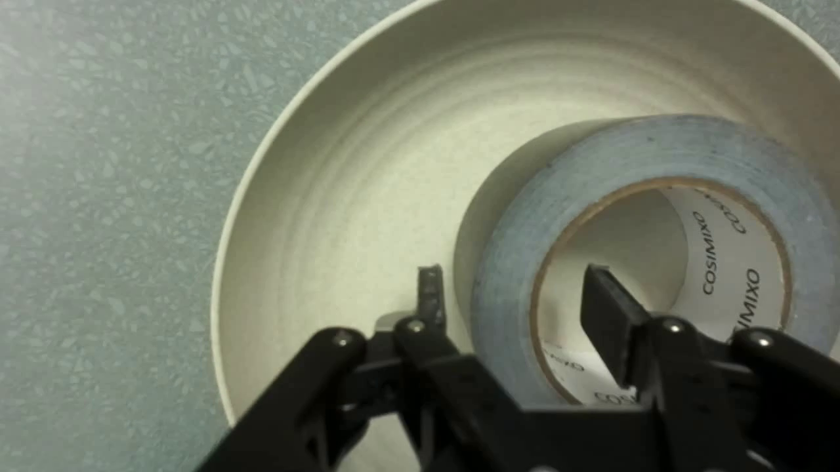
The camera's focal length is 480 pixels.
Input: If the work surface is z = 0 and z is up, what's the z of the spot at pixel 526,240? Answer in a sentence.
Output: It's 64mm up.
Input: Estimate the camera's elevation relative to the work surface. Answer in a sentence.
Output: It's 194mm up.
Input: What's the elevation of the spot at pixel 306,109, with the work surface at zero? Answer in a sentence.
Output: Its height is 33mm.
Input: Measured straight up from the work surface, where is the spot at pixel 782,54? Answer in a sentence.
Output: Its height is 34mm.
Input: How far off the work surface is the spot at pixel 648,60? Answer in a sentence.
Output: Its height is 17mm.
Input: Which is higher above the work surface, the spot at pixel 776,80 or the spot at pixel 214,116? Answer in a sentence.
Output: It's the spot at pixel 776,80.
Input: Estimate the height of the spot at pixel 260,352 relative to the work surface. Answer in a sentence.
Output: It's 23mm up.
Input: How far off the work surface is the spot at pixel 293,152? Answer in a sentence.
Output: It's 26mm up.
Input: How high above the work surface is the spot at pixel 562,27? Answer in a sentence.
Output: It's 21mm up.
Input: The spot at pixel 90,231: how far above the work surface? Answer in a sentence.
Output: Its height is 0mm.
